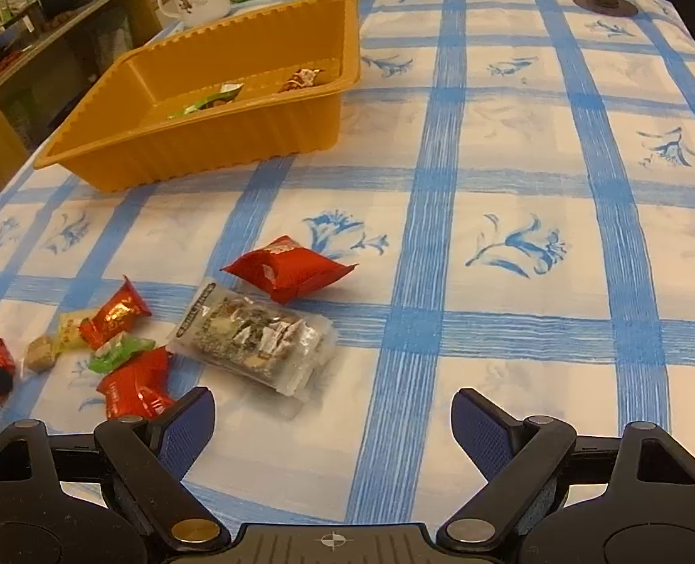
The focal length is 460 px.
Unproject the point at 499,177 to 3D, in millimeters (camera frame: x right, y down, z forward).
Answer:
(100, -68, 291)

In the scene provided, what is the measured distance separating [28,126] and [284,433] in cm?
139.3

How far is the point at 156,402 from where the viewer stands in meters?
0.204

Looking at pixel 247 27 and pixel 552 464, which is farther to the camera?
pixel 247 27

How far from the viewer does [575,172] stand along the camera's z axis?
0.281 meters

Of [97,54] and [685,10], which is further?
[97,54]

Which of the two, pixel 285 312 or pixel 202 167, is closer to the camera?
pixel 285 312

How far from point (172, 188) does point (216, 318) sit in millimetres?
169

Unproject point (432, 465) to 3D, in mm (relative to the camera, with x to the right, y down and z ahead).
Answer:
(37, 80, 191)

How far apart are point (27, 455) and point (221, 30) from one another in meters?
0.465

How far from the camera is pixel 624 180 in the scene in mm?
268

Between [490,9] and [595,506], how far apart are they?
0.559m

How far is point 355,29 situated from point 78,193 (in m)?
0.296

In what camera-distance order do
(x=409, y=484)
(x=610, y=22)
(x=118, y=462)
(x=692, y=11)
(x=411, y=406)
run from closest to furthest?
1. (x=118, y=462)
2. (x=409, y=484)
3. (x=411, y=406)
4. (x=610, y=22)
5. (x=692, y=11)

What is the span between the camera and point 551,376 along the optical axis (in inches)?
8.02

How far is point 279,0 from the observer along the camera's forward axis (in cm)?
62.7

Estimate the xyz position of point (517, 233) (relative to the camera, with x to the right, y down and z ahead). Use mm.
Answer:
(99, -28, 259)

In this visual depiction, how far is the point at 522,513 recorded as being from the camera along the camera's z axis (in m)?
0.061

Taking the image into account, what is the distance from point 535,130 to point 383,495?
0.270 metres

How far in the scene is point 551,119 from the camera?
1.050 feet

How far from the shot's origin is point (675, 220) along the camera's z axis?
0.790ft

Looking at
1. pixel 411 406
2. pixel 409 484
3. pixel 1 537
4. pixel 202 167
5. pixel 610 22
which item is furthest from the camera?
pixel 610 22

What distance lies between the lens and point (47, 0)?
36.25 inches
